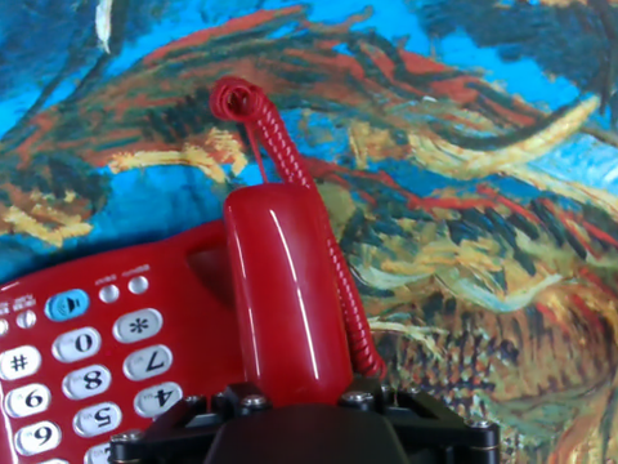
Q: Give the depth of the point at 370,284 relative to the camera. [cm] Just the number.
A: 32.8
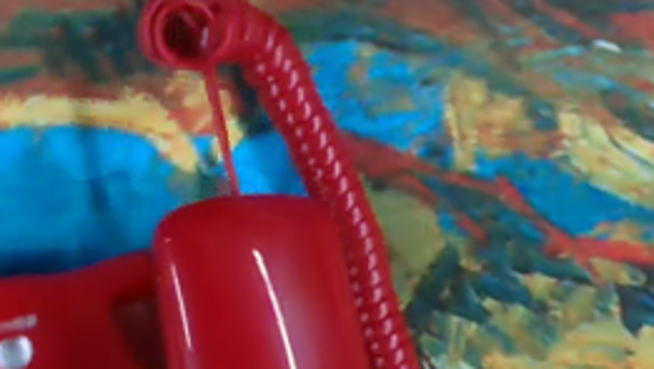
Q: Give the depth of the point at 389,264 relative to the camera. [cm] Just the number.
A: 32.1
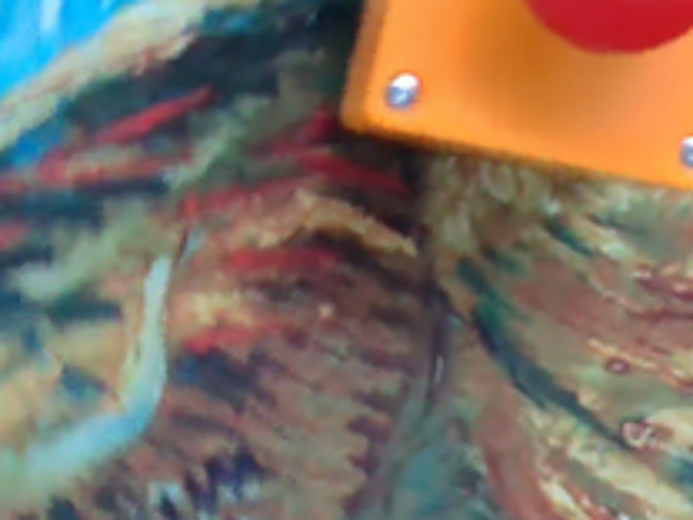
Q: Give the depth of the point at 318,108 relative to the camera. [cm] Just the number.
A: 35.8
